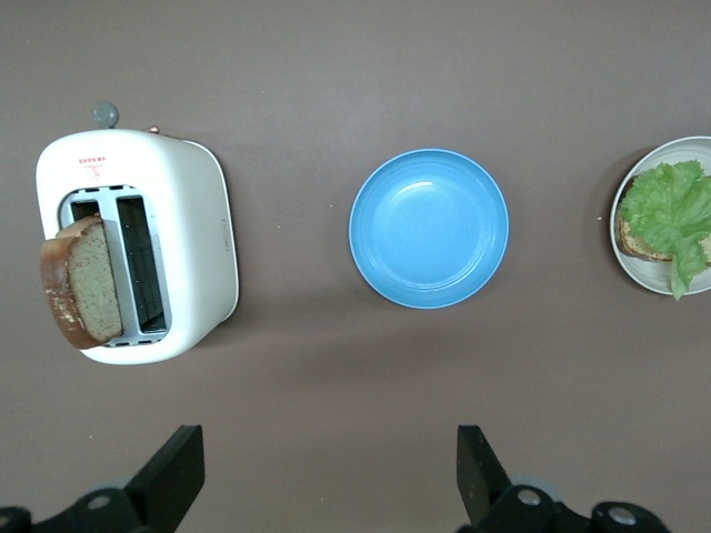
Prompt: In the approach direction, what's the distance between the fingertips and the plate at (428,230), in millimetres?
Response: 395 millimetres

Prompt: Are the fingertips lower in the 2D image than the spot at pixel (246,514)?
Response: no

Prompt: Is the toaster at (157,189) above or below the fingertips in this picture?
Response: above

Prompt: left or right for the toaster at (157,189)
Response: left

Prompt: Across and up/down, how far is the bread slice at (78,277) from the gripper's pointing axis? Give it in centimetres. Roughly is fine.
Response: 22 centimetres left; 4 centimetres up

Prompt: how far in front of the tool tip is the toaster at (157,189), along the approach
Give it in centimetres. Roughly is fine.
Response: 23 centimetres

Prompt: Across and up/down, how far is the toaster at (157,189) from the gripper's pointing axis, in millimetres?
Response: 172 millimetres left; 116 millimetres up

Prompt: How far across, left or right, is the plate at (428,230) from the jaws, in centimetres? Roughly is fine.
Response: 10 centimetres right

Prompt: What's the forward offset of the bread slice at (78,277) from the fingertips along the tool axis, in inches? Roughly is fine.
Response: 7 inches

